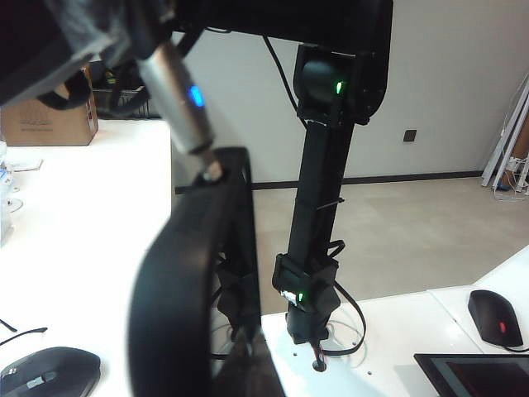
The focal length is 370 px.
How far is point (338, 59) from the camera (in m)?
0.348
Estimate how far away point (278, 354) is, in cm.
53.7
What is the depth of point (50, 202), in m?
0.866
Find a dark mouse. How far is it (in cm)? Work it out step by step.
Position in the image: (491, 310)
Edges: (483, 289), (505, 345)
Size in the image = sqrt((505 - 483)^2 + (345 - 289)^2) = 60 px
Physical size: about 9.9 cm
Distance from the camera = focal length * physical size / size in the image = 370 * 9.9 / 60 = 61.0 cm
